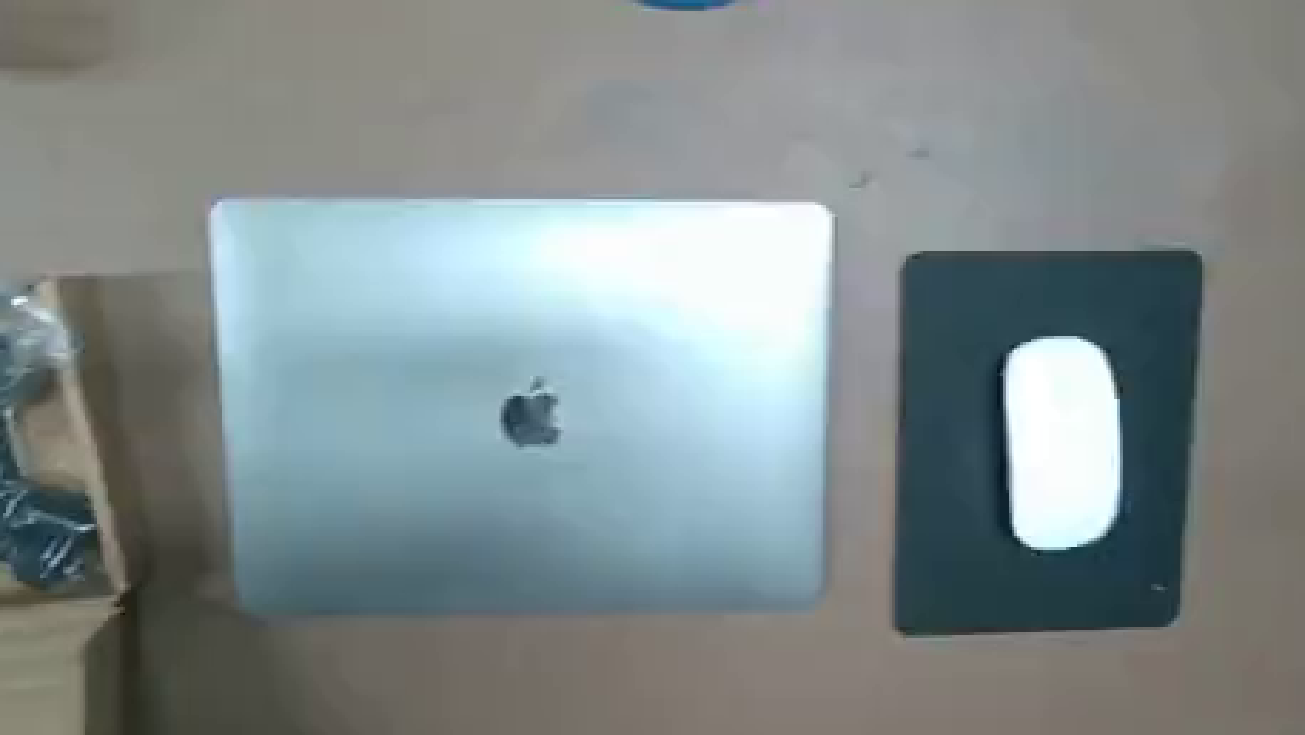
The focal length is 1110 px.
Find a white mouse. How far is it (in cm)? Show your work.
Position in the image: (1058, 437)
Edge pixels: (1062, 337), (1062, 548)
Size in the image = 548 - 337 = 211 px
Actual size ≈ 11.1 cm
Distance = focal length · actual size / size in the image = 1110 · 11.1 / 211 = 58.4 cm
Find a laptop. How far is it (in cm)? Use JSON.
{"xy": [525, 408], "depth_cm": 56.6}
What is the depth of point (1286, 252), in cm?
58.1
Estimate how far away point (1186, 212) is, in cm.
57.3
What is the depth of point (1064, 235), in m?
0.571
